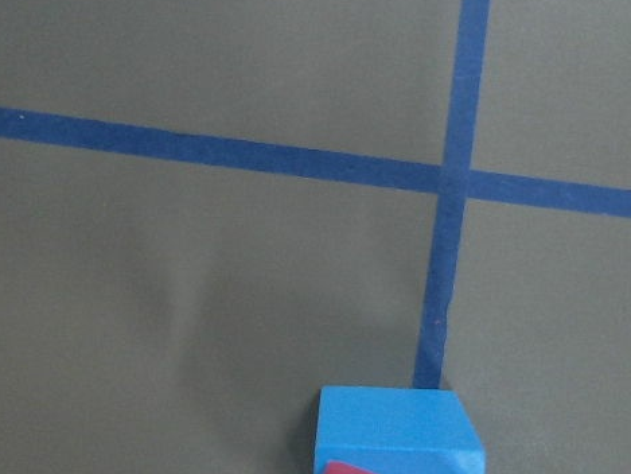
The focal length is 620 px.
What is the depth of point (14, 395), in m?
0.21
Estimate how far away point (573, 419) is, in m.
0.23
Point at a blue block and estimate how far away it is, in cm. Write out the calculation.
Position in the image: (413, 455)
Endpoints: (316, 435), (483, 451)
Span in pixels = sqrt((483 - 316)^2 + (451 - 435)^2) = 168 px
Actual span ≈ 4.7 cm
Depth = focal length * actual span / span in pixels = 620 * 4.7 / 168 = 17.3 cm
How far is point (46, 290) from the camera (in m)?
0.21
